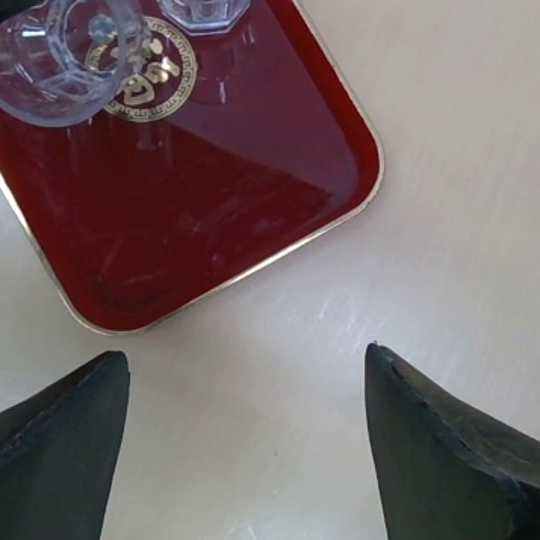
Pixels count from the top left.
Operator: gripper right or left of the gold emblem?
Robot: right
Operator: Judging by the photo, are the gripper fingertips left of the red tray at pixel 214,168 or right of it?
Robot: right
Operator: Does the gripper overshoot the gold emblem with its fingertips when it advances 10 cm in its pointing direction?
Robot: no
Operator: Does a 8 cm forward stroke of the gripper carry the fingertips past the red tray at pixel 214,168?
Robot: no
